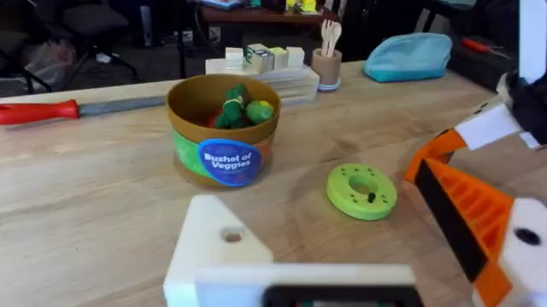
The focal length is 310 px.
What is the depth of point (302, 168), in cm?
44.2
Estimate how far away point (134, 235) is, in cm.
32.6
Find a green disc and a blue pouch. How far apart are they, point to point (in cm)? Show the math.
Green disc: at (361, 192), depth ≈ 40.9 cm
Blue pouch: at (408, 58), depth ≈ 70.5 cm
Gap across the image ≈ 33.1 cm
Depth gap = 70.5 - 40.9 = 29.6 cm
Total distance = √(gap across the image² + depth gap²) = √(33.1² + 29.6²) = 44.4 cm
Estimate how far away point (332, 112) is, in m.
0.578
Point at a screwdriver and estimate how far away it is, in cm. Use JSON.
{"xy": [18, 113], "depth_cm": 43.2}
